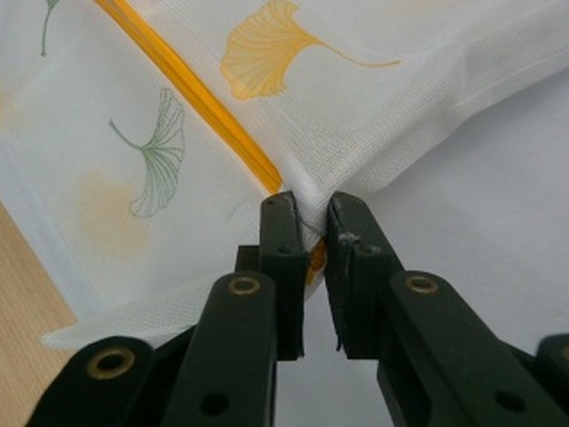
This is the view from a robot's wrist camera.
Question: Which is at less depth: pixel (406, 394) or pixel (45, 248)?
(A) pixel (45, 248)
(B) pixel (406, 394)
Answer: B

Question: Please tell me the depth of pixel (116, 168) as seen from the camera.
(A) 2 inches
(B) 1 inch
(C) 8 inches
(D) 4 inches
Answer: C

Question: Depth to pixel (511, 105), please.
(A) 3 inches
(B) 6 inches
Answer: B

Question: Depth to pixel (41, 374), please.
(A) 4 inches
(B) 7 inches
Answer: B

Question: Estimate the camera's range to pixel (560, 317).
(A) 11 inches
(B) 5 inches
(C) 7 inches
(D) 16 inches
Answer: B

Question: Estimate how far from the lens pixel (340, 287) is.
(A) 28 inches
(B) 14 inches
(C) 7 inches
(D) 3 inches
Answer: D

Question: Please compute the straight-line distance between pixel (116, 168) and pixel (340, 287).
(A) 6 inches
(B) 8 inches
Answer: A

